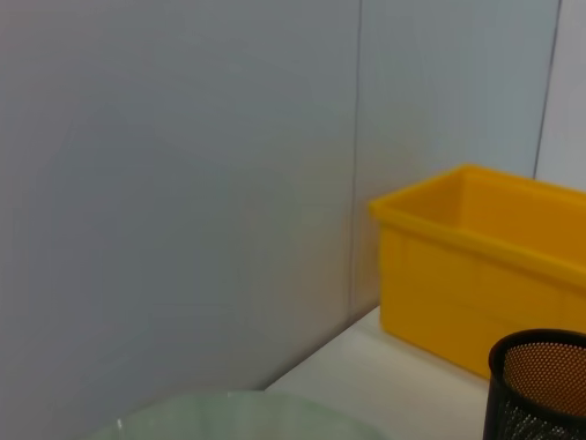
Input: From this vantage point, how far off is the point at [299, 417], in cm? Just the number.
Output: 41.7
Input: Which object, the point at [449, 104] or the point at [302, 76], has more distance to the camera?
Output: point at [449, 104]
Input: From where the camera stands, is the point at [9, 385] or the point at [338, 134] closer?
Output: point at [9, 385]
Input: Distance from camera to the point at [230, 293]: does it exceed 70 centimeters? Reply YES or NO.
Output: NO.
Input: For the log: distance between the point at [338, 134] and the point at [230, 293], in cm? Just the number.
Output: 14.9
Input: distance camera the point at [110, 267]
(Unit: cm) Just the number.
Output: 39.3
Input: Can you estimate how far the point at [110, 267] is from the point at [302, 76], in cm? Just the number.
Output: 18.9
